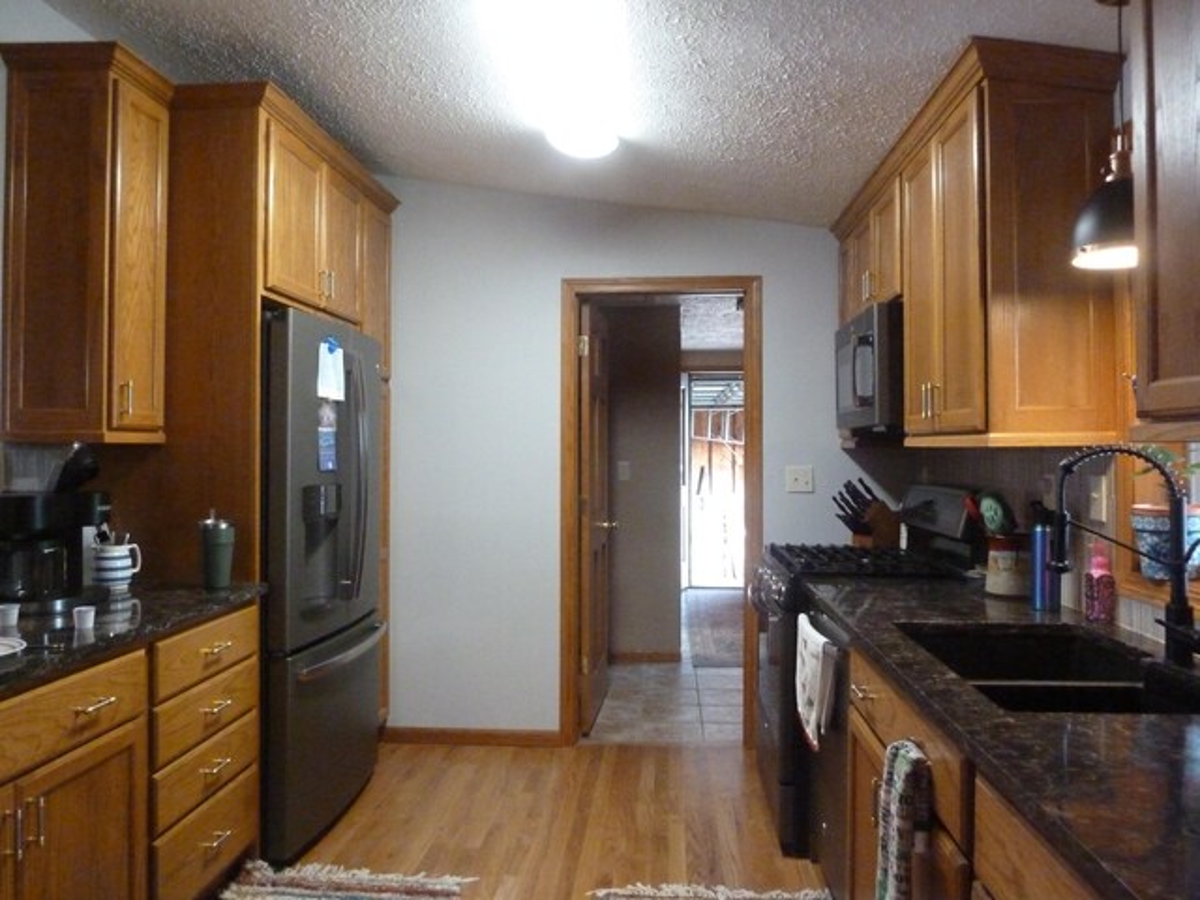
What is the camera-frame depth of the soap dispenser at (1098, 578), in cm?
183.8
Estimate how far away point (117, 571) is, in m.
2.121
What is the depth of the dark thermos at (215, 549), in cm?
216.2
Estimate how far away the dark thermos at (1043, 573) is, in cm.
198.6
